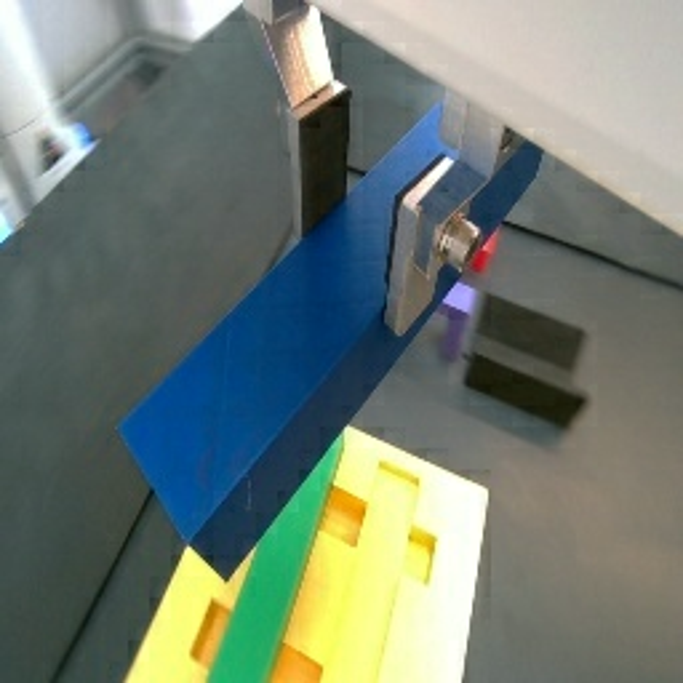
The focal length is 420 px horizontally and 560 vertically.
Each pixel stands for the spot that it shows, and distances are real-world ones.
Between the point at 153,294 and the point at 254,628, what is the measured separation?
27.5 cm

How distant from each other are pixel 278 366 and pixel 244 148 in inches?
18.47

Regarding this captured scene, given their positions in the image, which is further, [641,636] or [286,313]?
[641,636]

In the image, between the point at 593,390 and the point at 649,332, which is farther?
the point at 649,332

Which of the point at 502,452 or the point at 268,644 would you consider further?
the point at 502,452

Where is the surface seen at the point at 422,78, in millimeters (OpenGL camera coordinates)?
(133, 298, -620)

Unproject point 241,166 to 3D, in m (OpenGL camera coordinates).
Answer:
(-0.121, 0.175, -0.546)

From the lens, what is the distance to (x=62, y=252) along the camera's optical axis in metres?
0.38

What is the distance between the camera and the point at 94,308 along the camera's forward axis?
0.40 meters

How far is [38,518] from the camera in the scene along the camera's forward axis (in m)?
0.35

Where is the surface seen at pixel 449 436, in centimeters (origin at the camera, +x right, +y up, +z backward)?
(12.7, -7.5, -45.6)

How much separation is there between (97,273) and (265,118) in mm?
295

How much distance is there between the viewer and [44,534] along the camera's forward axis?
348 millimetres

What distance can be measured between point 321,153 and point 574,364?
44.6 centimetres

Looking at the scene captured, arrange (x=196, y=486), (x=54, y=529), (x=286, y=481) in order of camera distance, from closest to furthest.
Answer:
(x=196, y=486) < (x=286, y=481) < (x=54, y=529)

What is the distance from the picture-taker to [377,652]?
31.8 centimetres

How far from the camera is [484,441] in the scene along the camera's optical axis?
0.45 metres

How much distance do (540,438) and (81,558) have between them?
463 mm

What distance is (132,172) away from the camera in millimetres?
436

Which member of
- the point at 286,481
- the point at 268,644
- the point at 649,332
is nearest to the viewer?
the point at 286,481

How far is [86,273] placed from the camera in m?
0.39

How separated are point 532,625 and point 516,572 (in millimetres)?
35

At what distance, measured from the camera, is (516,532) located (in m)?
0.41
